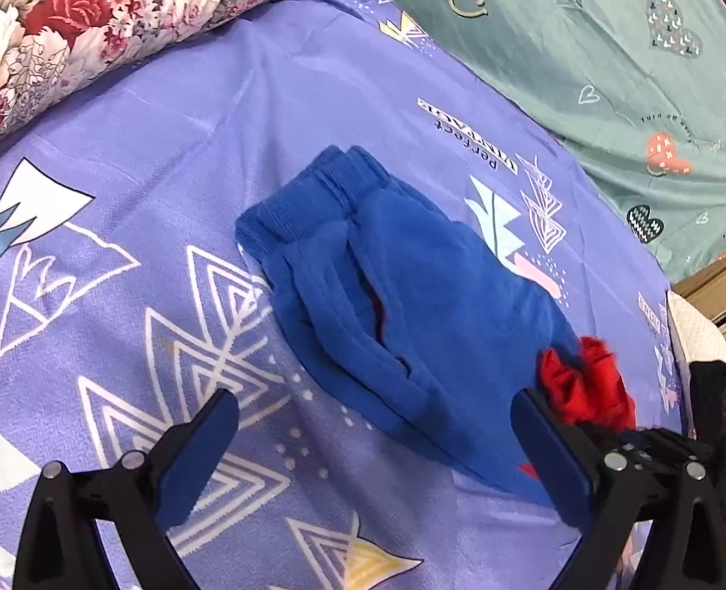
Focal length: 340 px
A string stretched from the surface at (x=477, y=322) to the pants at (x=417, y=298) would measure 62 mm.
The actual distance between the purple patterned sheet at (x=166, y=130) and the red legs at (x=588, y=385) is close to 400 mm.
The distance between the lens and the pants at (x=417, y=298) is 207 mm.
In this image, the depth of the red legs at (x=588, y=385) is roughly 228 mm.
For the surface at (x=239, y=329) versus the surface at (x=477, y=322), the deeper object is the surface at (x=477, y=322).
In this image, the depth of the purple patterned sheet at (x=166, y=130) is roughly 206 mm.
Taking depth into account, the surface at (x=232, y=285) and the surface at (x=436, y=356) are 131 mm apart.
